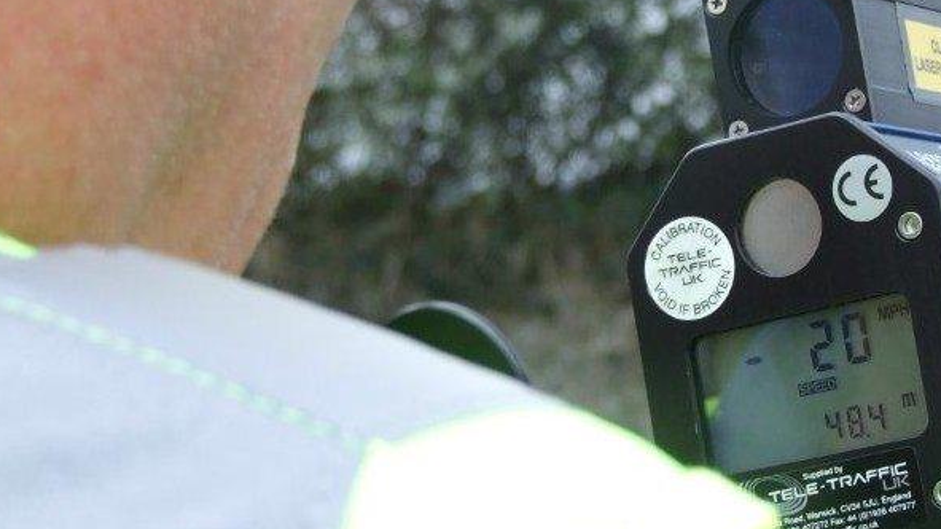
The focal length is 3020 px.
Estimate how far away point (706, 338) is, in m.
0.766
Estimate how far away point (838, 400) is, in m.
0.750
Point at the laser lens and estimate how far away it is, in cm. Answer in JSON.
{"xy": [790, 51], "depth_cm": 78.7}
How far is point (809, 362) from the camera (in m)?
0.752
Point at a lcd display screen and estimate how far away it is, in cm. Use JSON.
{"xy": [811, 384], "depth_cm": 75.4}
